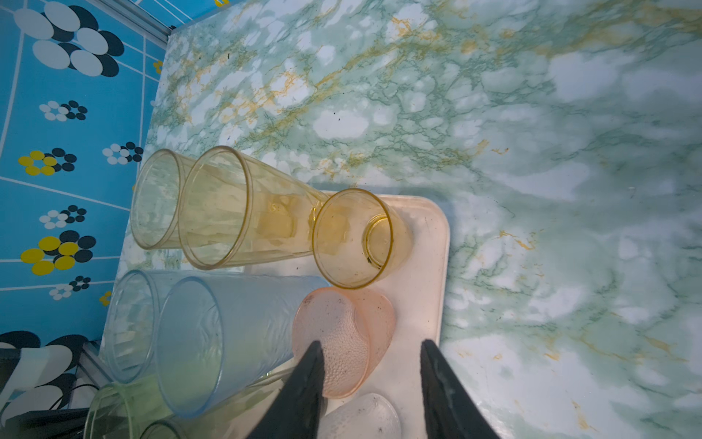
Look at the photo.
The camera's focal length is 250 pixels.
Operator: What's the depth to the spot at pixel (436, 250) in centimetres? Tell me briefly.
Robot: Estimated at 23.5 centimetres.
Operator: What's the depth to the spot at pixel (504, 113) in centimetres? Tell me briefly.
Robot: Estimated at 22.8 centimetres.
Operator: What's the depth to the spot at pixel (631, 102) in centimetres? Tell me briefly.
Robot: Estimated at 18.8 centimetres.
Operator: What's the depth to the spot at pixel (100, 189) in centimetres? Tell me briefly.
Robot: Estimated at 57.9 centimetres.
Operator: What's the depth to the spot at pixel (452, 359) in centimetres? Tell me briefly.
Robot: Estimated at 22.0 centimetres.
